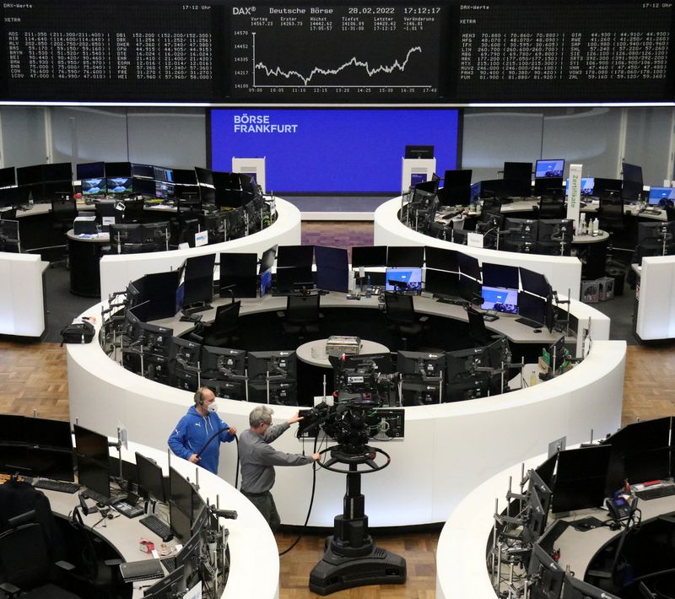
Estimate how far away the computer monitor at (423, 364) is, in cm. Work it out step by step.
Opposite edges: (396, 363), (445, 365)
True size ≈ 38.1 cm
Size in the image = √((445 - 396)² + (365 - 363)²) = 49 px
Focal length ≈ 1020 px
Depth = focal length × true size / size in the image = 1020 × 38.1 / 49 = 793.1 cm
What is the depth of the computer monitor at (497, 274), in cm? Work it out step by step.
Opposite edges: (481, 274), (518, 278)
True size ≈ 37.6 cm
Size in the image = √((518 - 481)² + (278 - 274)²) = 37 px
Depth = focal length × true size / size in the image = 1020 × 37.6 / 37 = 1036.5 cm
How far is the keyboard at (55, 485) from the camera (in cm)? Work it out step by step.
Opposite edges: (32, 482), (79, 489)
True size ≈ 31.7 cm
Size in the image = √((79 - 32)² + (489 - 482)²) = 48 px
Depth = focal length × true size / size in the image = 1020 × 31.7 / 48 = 673.6 cm
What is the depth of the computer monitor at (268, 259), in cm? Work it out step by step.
Opposite edges: (276, 246), (259, 273)
True size ≈ 35.1 cm
Size in the image = √((276 - 259)² + (273 - 246)²) = 32 px
Depth = focal length × true size / size in the image = 1020 × 35.1 / 32 = 1118.8 cm
